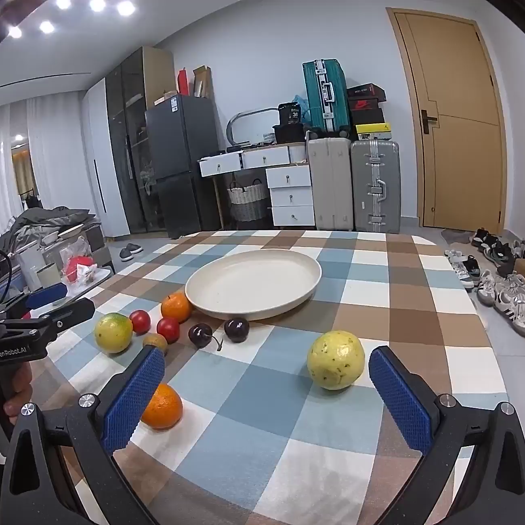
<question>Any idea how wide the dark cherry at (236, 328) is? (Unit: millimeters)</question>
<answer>32 mm</answer>
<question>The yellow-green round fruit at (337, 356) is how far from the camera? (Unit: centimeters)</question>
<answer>20.1 cm</answer>
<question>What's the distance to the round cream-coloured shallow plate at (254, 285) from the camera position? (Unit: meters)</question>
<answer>0.443 m</answer>
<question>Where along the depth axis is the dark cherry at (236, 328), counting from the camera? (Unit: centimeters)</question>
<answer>30.6 cm</answer>
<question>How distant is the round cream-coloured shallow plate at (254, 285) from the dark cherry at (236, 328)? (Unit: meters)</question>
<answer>0.148 m</answer>
